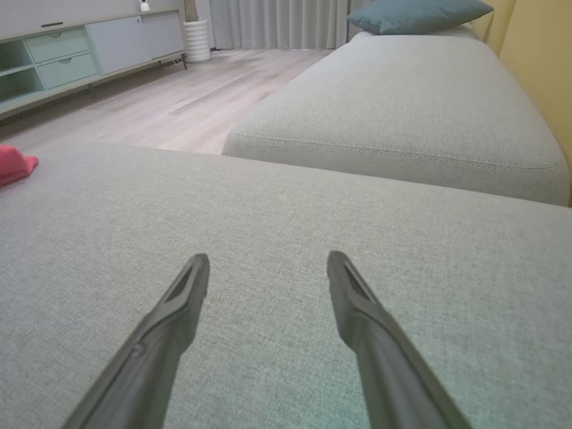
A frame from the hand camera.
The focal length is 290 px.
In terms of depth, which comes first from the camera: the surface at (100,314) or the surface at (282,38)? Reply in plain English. The surface at (100,314) sits closer.
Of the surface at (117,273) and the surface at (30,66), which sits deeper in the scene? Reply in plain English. Probably the surface at (30,66).
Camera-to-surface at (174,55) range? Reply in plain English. Looks like 8.9 ft.
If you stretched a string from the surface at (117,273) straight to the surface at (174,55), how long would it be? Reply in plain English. approx 10.1 ft
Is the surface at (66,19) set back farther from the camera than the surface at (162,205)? Yes
